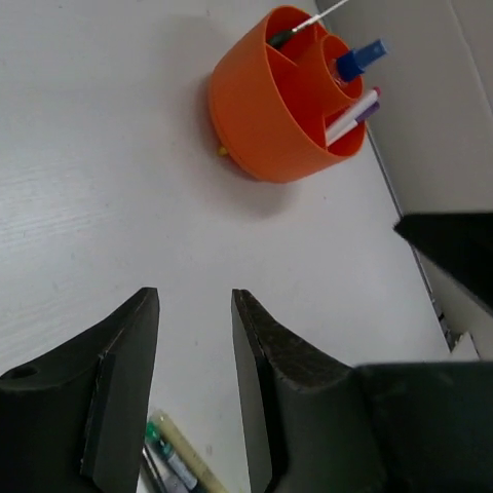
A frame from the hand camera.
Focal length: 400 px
Along the tool axis, the bottle at (346,67) sits beyond the tool tip by 253 millimetres.
Taken left-right from the claw, the bottle at (346,67) is located 123 millimetres to the right.
